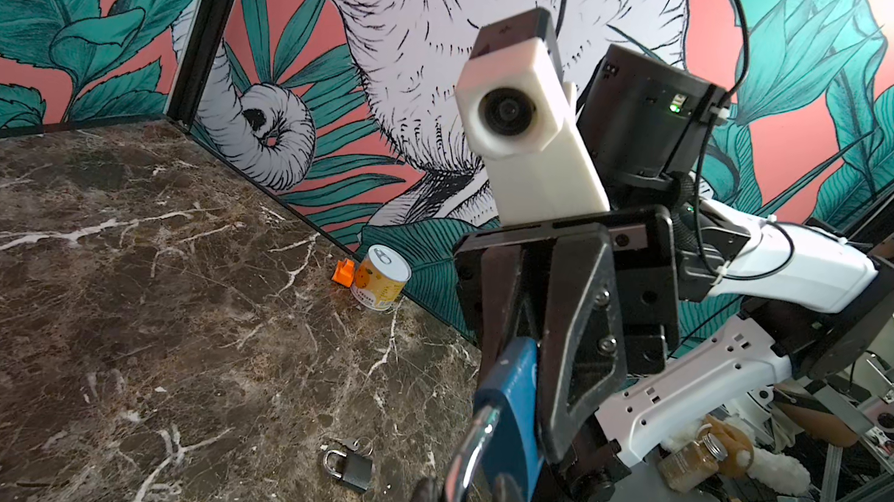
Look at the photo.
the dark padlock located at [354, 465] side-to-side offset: 10.6 centimetres left.
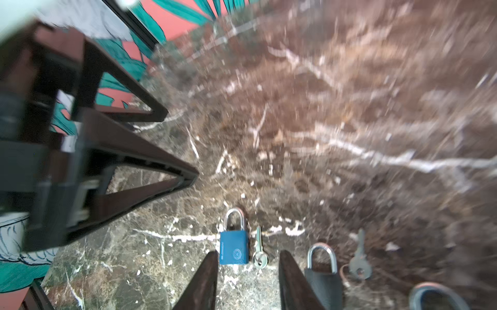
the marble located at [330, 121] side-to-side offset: 11.0 centimetres right.
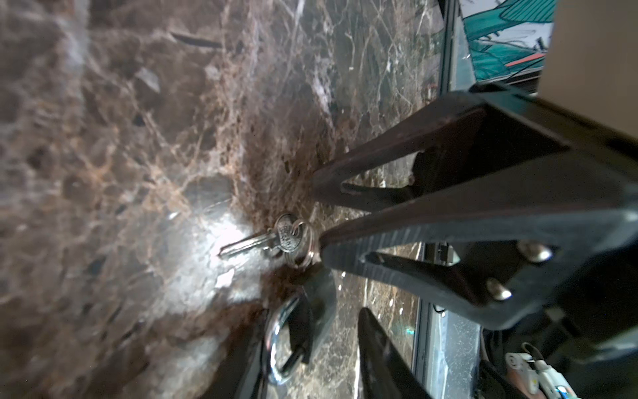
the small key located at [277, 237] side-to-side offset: 1.5 centimetres left.
